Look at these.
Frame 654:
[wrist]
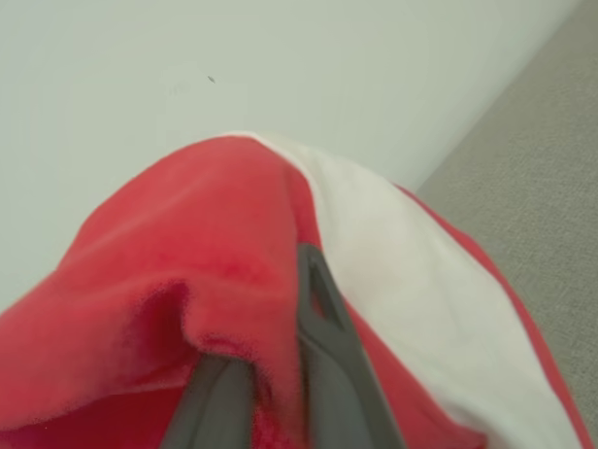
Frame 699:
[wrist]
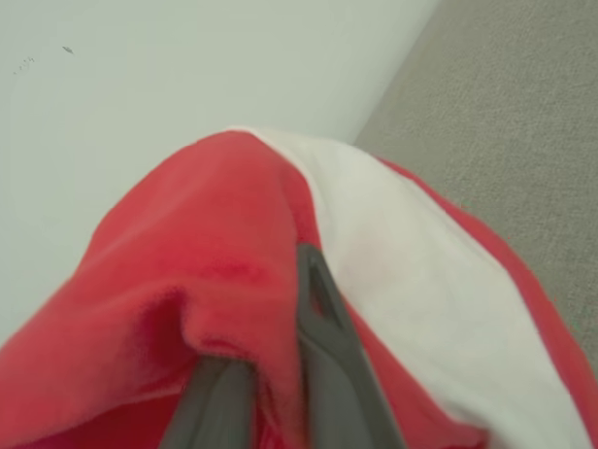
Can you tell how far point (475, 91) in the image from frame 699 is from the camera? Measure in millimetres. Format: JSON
{"estimate_mm": 368}
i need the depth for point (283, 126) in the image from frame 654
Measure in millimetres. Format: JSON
{"estimate_mm": 514}
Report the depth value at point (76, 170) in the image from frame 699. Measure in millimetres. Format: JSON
{"estimate_mm": 366}
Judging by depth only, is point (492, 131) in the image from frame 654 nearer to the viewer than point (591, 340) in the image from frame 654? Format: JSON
{"estimate": false}
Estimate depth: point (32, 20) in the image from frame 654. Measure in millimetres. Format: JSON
{"estimate_mm": 381}
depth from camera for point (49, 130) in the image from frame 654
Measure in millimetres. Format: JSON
{"estimate_mm": 407}
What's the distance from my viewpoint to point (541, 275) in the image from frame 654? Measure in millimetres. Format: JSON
{"estimate_mm": 358}
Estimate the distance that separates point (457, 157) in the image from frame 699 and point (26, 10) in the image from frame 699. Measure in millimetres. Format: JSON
{"estimate_mm": 314}
